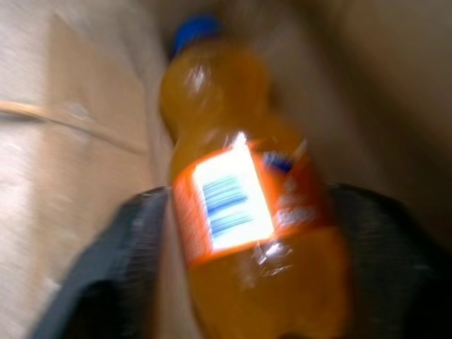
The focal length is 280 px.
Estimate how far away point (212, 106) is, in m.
0.11
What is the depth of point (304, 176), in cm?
9.0
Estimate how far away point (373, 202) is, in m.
0.08
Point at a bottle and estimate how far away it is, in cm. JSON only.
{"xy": [264, 246], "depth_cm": 8.0}
